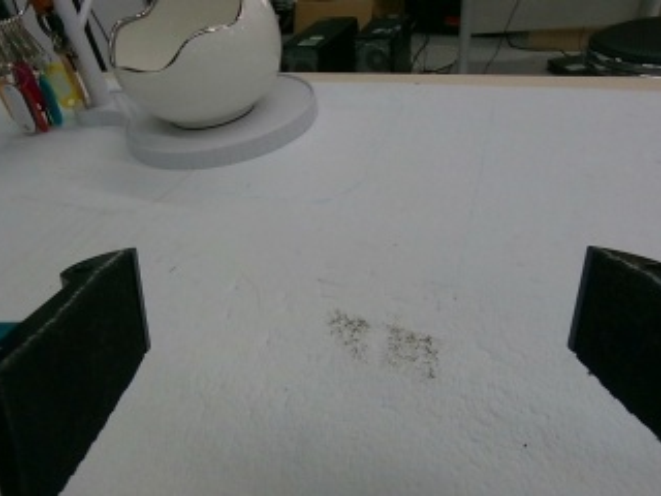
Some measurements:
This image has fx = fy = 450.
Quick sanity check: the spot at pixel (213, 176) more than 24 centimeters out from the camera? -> yep
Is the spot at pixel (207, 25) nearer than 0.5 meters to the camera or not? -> yep
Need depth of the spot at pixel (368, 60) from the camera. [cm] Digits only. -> 169
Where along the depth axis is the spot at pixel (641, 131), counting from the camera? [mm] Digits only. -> 308
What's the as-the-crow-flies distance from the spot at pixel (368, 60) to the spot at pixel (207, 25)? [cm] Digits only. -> 142
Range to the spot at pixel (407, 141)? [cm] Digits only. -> 33
